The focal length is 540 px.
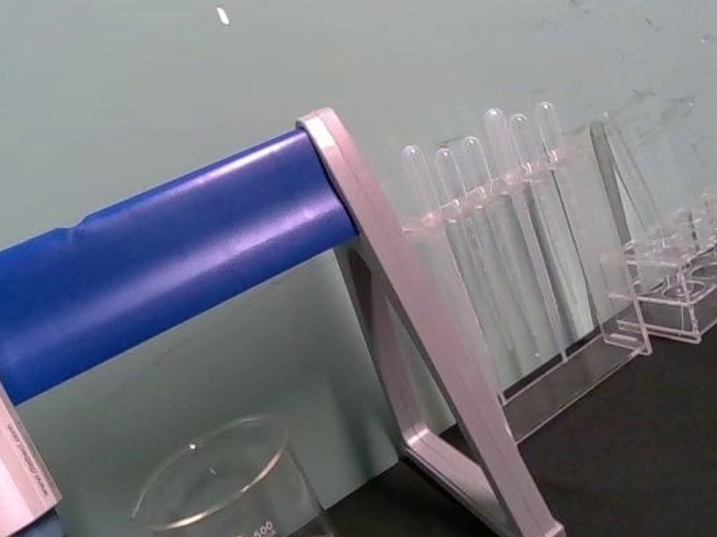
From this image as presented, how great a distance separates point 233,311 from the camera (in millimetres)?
457

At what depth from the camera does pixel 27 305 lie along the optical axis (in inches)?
10.07

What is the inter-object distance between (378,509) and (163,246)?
29.8 cm

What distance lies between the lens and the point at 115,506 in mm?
435

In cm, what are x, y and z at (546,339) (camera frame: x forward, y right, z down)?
(54.9, 19.5, 7.4)

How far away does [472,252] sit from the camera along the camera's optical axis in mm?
516

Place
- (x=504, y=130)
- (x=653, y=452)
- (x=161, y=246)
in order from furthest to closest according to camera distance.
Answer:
(x=504, y=130) → (x=653, y=452) → (x=161, y=246)

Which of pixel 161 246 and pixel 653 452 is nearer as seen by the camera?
pixel 161 246

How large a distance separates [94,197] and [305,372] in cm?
22.8

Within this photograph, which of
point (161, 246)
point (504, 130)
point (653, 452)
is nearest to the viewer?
point (161, 246)

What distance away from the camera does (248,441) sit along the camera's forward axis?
14.28 inches

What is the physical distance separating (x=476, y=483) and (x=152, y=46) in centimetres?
42.4

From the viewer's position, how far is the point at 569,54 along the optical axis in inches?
22.39

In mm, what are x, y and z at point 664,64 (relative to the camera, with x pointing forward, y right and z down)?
(618, 363, -242)

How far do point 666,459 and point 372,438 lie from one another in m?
0.249

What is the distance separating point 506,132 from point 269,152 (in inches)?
12.61

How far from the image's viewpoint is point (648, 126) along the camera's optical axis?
61.6 cm

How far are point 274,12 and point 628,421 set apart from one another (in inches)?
17.77

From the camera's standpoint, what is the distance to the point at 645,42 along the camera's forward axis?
60.5 centimetres

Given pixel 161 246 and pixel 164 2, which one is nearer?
pixel 161 246

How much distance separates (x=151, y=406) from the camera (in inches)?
17.30

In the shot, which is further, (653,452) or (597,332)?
(597,332)

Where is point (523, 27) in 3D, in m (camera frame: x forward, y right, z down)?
(0.546, 0.172, -0.250)
